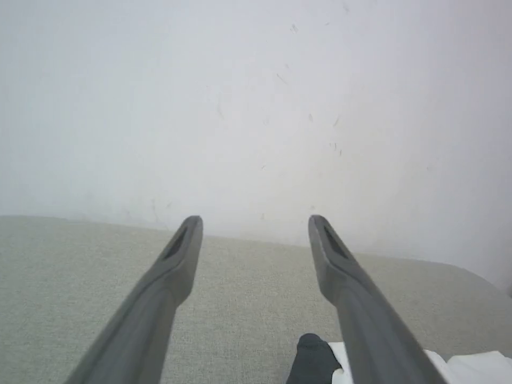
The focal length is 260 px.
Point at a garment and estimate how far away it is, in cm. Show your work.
Pixel: (314, 364)
Edge pixels: (295, 357), (336, 369)
Span in pixels = sqrt((336 - 295)^2 + (369 - 357)^2) = 43 px
Physical span ≈ 3.8 cm
Distance from the camera = focal length * physical span / span in pixels = 260 * 3.8 / 43 = 23.0 cm
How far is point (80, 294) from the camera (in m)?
0.302
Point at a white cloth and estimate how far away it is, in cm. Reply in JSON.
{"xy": [482, 368], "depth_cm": 28.7}
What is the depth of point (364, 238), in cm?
73.3
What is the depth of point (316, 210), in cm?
67.9
